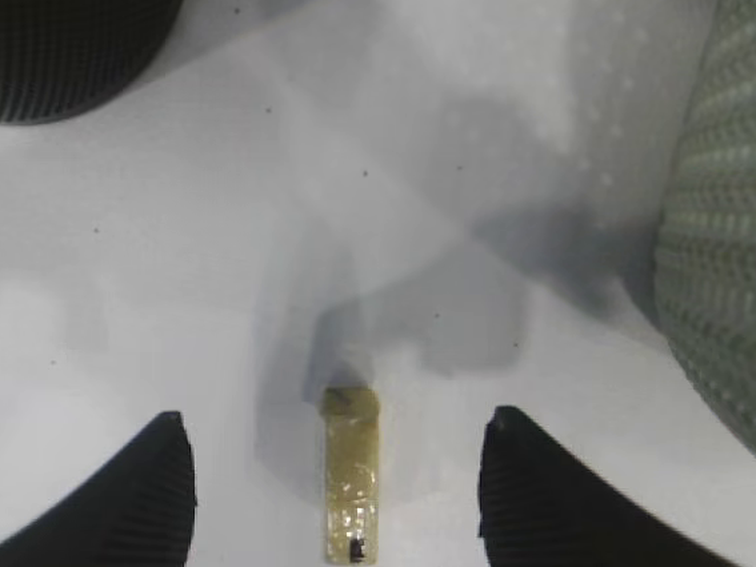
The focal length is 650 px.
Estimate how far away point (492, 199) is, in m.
0.15
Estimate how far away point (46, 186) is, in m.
0.15
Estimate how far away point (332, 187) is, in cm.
14.9
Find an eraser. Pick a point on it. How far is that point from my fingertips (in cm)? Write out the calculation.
Where the fingertips would meet: pixel (332, 428), depth ≈ 12.1 cm
Eraser: pixel (352, 476), depth ≈ 13.5 cm
Ahead = object depth − fingertip depth = 13.5 − 12.1 = 1.4 cm
Right of the fingertips ≈ 0.4 cm
Down from the fingertips ≈ 1.3 cm
Total distance = √(ahead² + right² + down²) = √(1.4² + 0.4² + 1.3²) = 2.0 cm
